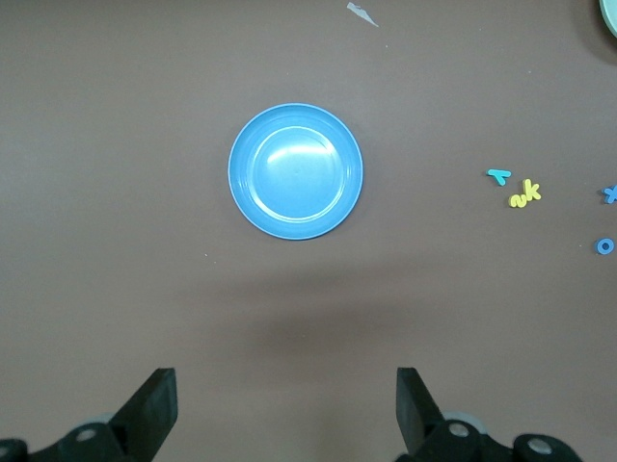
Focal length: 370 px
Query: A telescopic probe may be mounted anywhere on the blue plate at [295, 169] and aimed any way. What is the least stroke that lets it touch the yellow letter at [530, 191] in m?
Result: 0.25
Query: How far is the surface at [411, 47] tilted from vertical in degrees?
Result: 90
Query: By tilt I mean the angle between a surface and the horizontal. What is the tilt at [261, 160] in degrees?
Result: 5
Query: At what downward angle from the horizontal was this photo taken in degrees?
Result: 84
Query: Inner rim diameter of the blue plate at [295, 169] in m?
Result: 0.19
